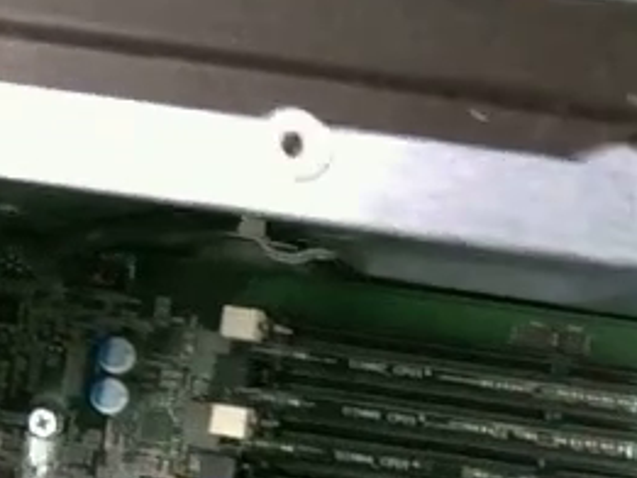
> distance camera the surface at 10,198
Approximately 15.8 centimeters.
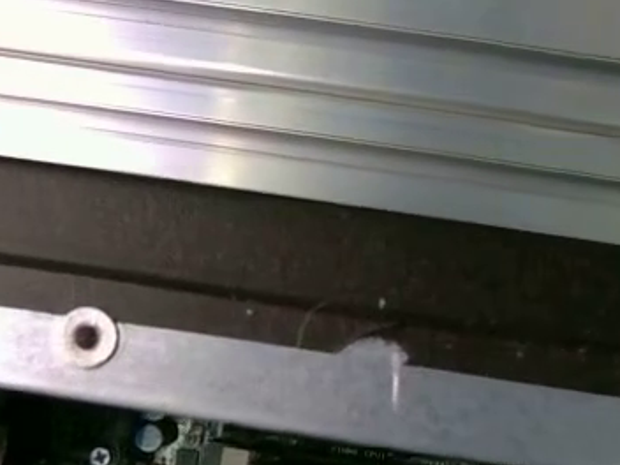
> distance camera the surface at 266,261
Approximately 5.7 centimeters.
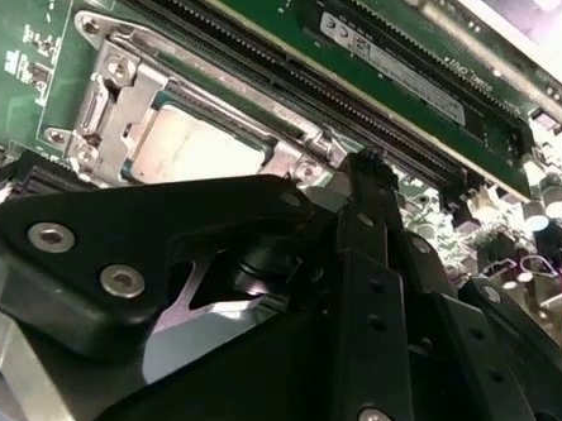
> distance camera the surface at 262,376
Approximately 7.4 centimeters.
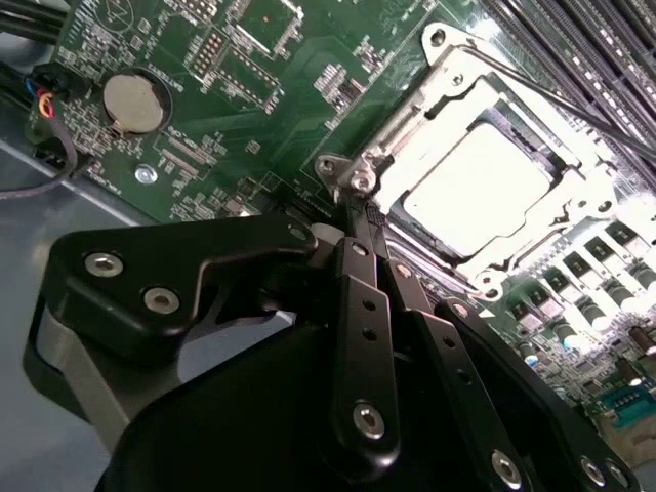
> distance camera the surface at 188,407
Approximately 6.2 centimeters.
